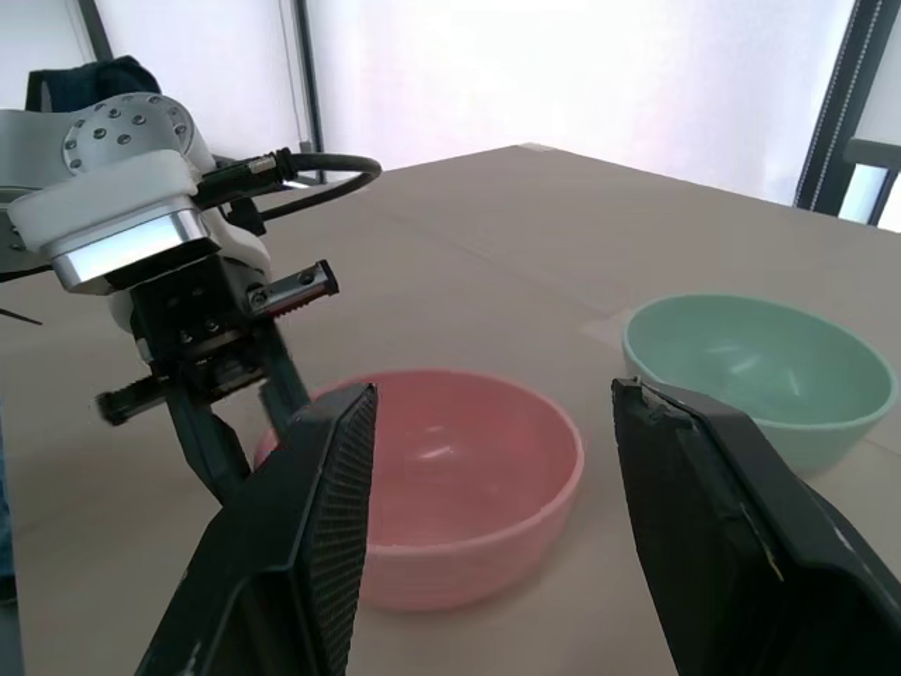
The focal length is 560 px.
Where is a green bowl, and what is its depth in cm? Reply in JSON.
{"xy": [811, 383], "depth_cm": 32.3}
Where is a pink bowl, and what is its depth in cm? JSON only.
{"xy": [480, 461], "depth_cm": 27.9}
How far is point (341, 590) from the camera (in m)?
0.07
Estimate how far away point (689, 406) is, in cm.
7.8
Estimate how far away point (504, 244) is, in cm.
56.4
